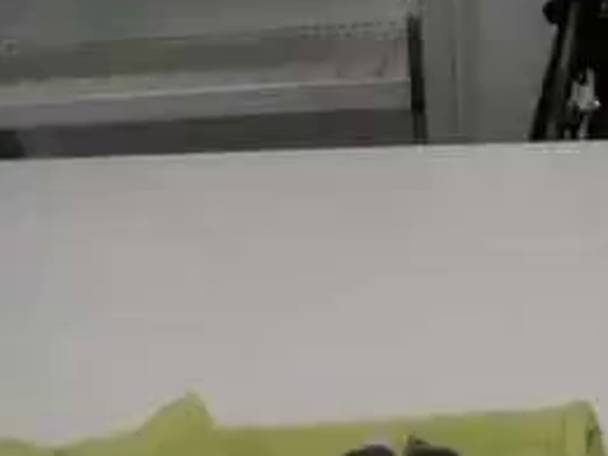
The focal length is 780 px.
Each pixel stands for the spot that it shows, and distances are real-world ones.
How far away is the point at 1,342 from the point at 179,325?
96 mm

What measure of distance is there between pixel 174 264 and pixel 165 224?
6.9 centimetres

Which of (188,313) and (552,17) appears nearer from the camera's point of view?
(188,313)

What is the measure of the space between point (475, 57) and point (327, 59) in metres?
0.40

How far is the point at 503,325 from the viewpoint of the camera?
0.37 metres

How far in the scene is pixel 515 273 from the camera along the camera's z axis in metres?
0.41

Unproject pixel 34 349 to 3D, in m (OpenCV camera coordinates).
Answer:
(-0.138, 0.063, 0.413)

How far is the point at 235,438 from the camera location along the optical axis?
319 mm

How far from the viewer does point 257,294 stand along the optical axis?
1.423 feet

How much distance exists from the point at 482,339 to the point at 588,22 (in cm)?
78.3

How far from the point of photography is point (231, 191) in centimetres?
58.8

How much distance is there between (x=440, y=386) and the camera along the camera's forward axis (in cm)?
33.3

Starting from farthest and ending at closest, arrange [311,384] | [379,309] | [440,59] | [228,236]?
[440,59] → [228,236] → [379,309] → [311,384]

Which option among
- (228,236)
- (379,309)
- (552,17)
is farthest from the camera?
(552,17)

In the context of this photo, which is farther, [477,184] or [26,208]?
[26,208]

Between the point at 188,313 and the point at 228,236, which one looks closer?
the point at 188,313

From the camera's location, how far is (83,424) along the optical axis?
346 millimetres

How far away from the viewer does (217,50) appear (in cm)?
138.1

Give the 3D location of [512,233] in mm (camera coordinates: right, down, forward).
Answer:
(126, 4, 458)

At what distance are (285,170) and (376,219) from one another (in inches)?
5.09

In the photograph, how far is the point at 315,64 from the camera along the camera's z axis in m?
1.22

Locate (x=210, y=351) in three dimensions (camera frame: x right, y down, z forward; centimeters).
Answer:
(-4.6, 6.1, 38.8)

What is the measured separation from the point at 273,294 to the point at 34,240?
0.679 ft
